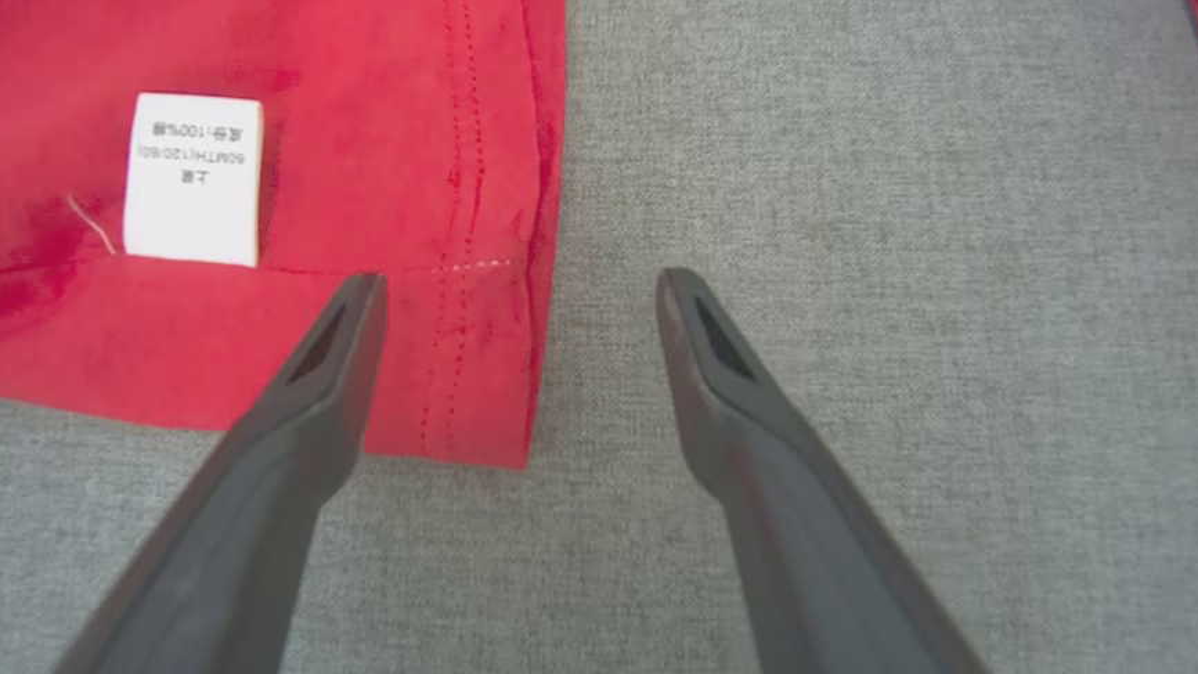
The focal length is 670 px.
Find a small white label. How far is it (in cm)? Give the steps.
Position in the image: (194, 132)
Edge pixels: (188, 259), (201, 96)
Size in the image = sqrt((201 - 188)^2 + (259 - 96)^2) = 164 px
Actual size: about 3.2 cm
Distance = focal length * actual size / size in the image = 670 * 3.2 / 164 = 13.1 cm
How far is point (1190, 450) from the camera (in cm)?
12.3
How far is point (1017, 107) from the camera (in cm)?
14.2
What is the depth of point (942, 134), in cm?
14.1
